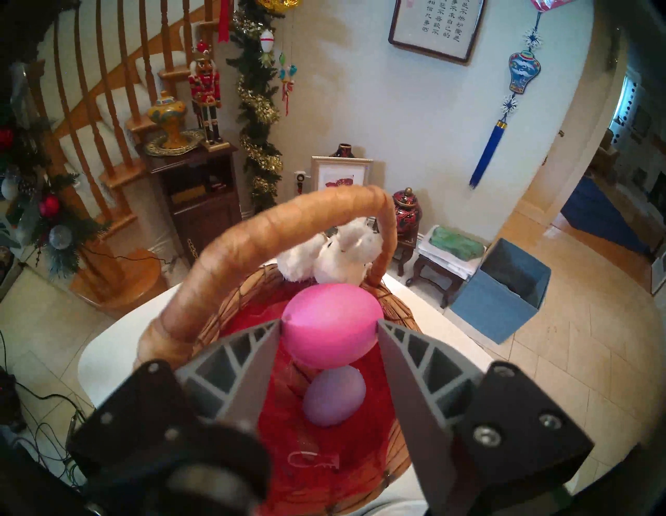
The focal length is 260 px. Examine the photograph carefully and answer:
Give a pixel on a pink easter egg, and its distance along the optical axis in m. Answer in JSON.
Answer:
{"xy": [331, 324], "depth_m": 0.108}

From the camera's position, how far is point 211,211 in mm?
1052

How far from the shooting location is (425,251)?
124.6cm

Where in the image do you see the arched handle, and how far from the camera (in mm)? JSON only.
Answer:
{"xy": [251, 234], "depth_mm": 69}

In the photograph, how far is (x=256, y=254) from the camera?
0.069 metres

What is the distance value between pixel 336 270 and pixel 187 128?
3.872 ft

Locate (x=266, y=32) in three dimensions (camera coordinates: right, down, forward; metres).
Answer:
(-0.214, -0.767, 0.758)

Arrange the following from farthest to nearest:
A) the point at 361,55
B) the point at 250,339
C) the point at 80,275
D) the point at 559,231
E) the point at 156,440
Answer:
1. the point at 559,231
2. the point at 361,55
3. the point at 80,275
4. the point at 250,339
5. the point at 156,440

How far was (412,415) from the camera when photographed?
0.257 ft

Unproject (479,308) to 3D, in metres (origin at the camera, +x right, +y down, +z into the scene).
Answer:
(0.753, 0.262, 1.199)

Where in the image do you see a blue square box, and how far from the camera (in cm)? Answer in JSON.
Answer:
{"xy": [501, 292], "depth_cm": 108.0}

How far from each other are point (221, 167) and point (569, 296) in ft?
7.614

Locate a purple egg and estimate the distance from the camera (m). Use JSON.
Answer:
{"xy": [333, 400], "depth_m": 0.179}

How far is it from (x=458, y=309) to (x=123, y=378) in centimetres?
139.2

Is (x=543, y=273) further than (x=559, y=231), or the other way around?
(x=559, y=231)

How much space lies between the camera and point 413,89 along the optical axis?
1.098 m

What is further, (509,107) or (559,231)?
(559,231)

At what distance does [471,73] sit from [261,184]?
3.555 ft

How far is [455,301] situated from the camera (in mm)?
1278

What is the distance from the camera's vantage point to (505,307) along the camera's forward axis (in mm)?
1103

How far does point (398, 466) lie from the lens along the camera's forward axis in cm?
15.9
